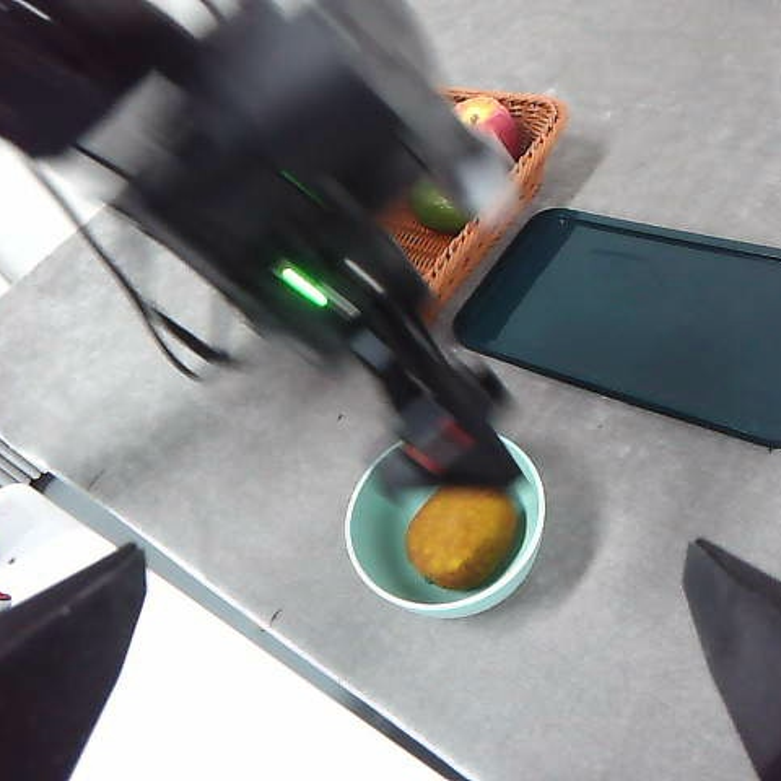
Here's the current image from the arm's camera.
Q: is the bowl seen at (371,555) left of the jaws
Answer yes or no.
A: yes
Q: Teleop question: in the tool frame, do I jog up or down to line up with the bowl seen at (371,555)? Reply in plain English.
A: Go down.
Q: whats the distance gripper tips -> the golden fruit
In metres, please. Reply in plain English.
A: 0.308m from the fingertips.
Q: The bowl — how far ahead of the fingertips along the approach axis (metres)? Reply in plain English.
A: 0.266m along the approach axis.
